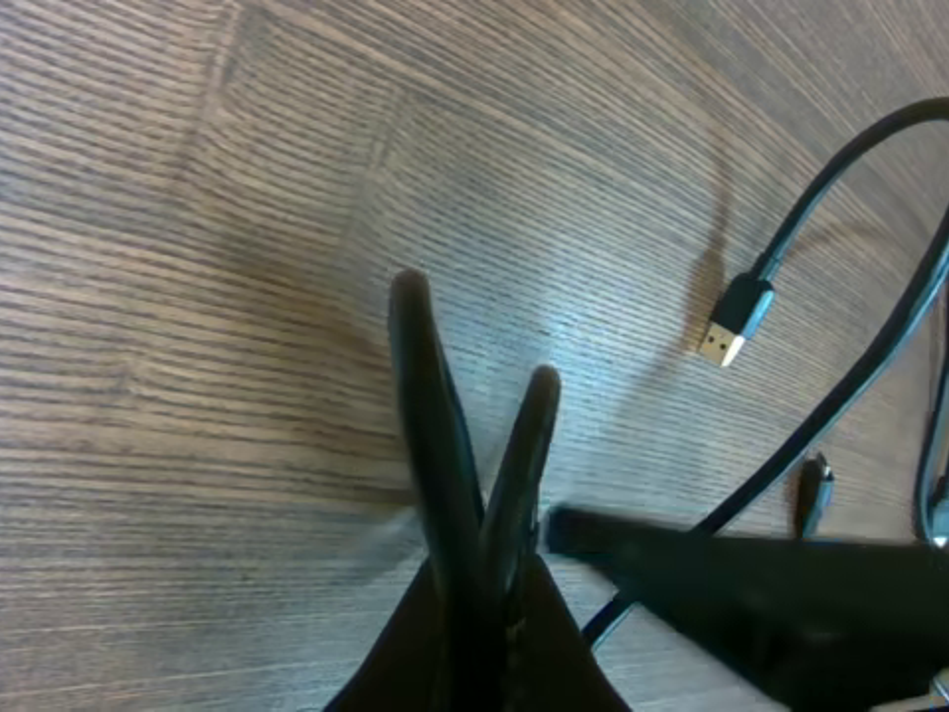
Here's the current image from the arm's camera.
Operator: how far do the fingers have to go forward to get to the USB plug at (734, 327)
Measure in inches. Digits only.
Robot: 5.5
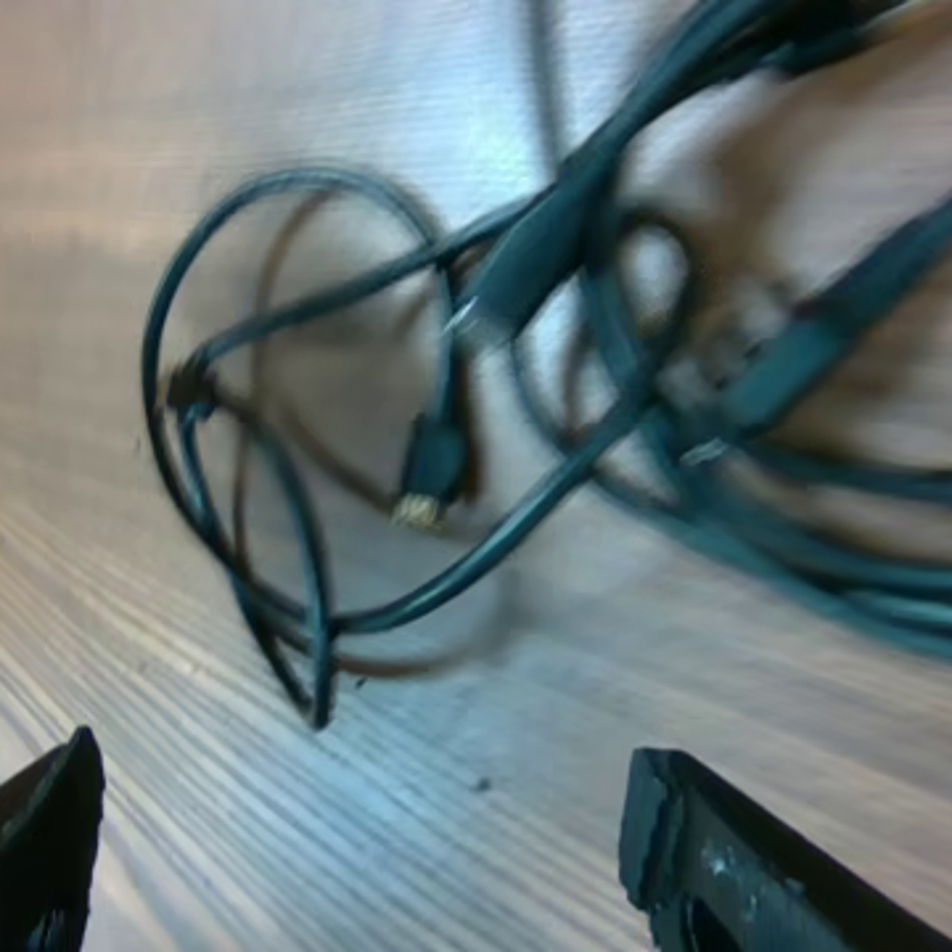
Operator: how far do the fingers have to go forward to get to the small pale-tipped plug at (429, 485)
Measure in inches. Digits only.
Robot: 5.1
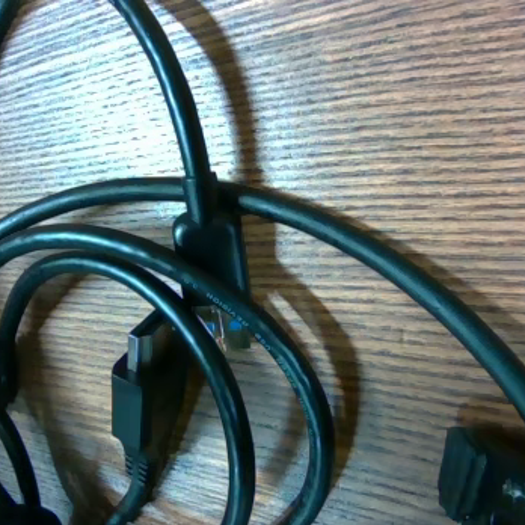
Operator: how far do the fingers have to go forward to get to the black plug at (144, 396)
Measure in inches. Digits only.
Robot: 0.8
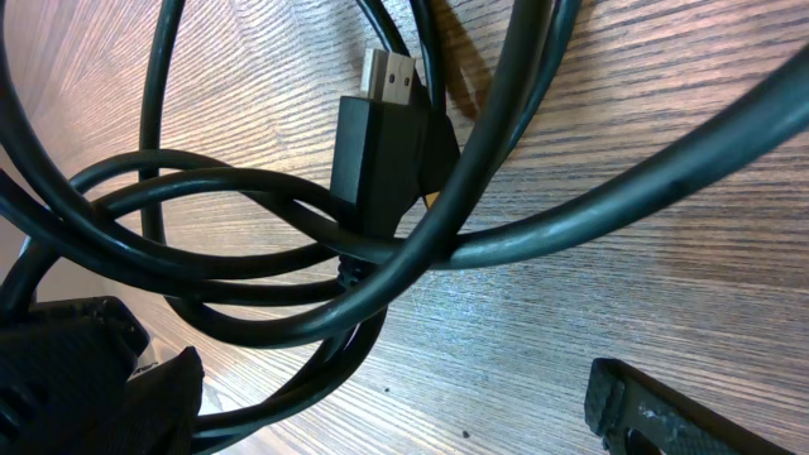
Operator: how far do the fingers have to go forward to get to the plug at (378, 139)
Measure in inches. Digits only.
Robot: 0.7
